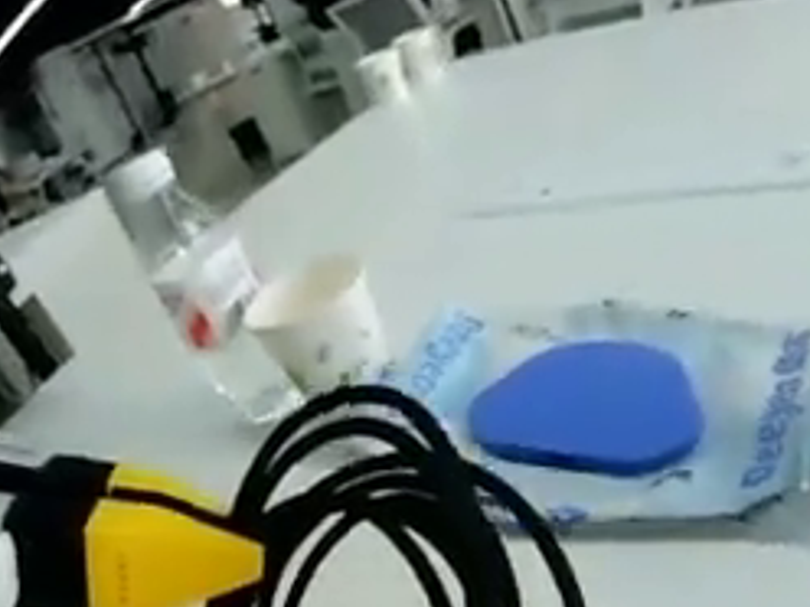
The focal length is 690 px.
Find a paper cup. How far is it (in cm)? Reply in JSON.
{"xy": [341, 354], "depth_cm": 34.0}
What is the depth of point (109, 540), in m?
0.14
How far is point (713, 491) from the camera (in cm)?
24.0
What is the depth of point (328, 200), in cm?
74.1
